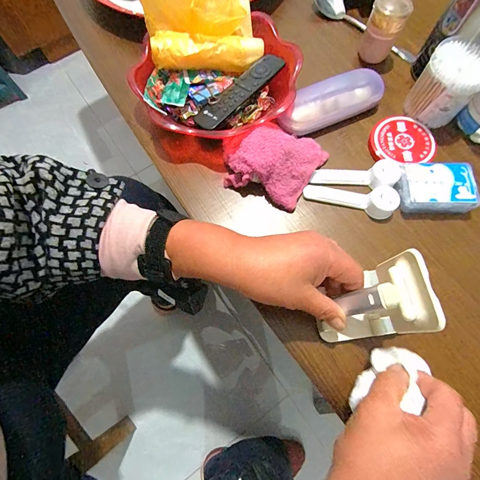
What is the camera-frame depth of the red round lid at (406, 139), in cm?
37.6
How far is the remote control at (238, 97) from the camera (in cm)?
38.0
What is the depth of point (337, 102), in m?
0.370
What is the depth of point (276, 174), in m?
0.335
